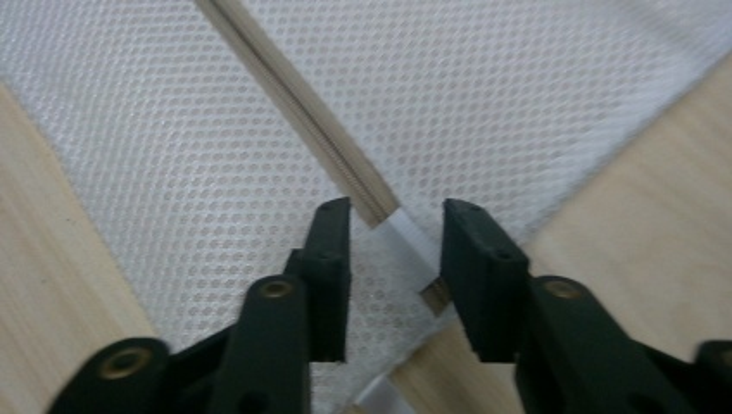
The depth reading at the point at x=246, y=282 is 4.0 inches.
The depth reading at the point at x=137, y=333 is 4.4 inches.
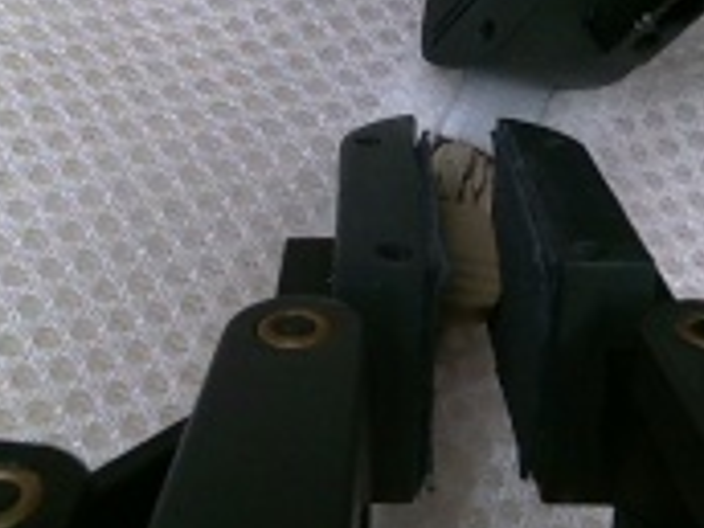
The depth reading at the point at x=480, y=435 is 4.3 inches.
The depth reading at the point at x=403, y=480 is 3.0 inches.
